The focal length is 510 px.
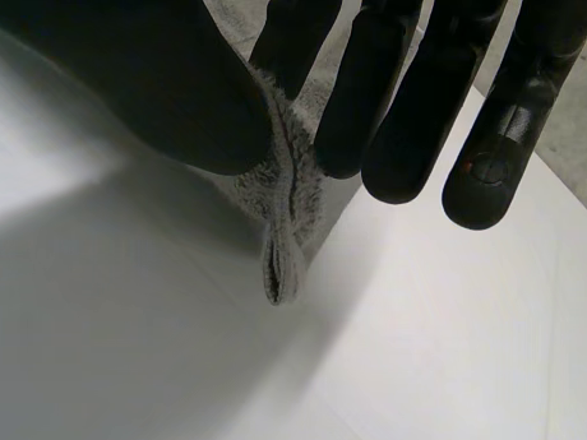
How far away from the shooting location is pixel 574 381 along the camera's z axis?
0.307 m

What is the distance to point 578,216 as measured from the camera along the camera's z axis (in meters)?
0.565

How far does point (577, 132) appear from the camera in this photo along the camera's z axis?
589 mm

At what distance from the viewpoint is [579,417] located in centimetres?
28.6

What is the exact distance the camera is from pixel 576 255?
45.4 centimetres

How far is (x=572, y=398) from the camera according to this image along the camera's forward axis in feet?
0.960

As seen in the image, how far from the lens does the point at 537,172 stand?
0.557m
